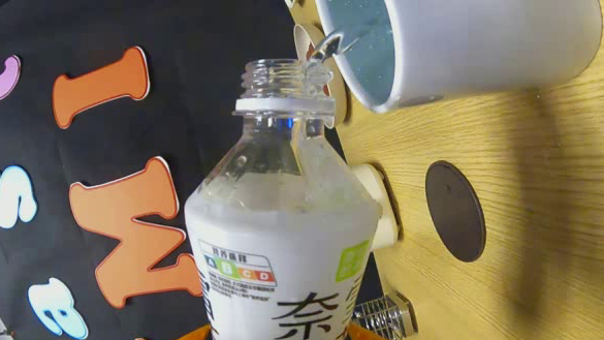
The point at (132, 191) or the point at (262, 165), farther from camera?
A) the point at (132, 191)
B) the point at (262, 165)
A) the point at (132, 191)
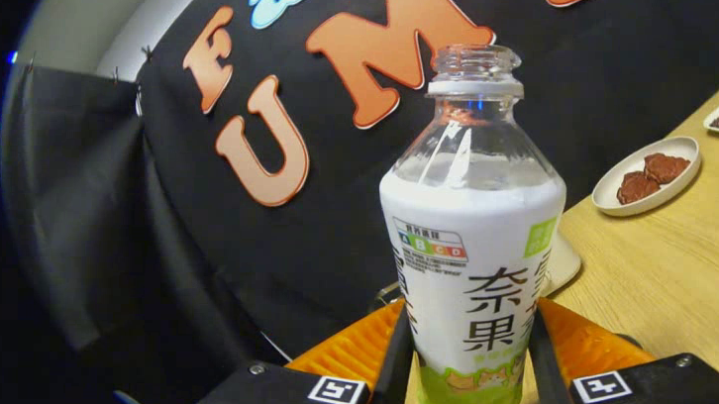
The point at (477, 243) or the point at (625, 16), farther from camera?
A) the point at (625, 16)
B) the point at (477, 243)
A) the point at (625, 16)
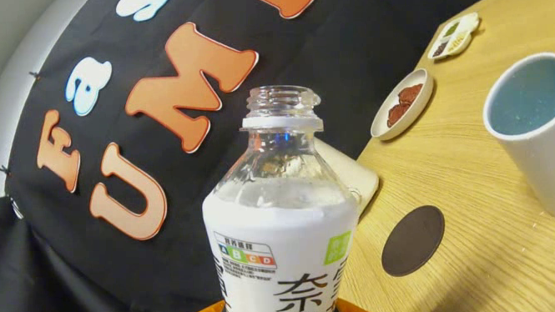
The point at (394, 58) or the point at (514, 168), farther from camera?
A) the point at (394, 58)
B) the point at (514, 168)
A) the point at (394, 58)
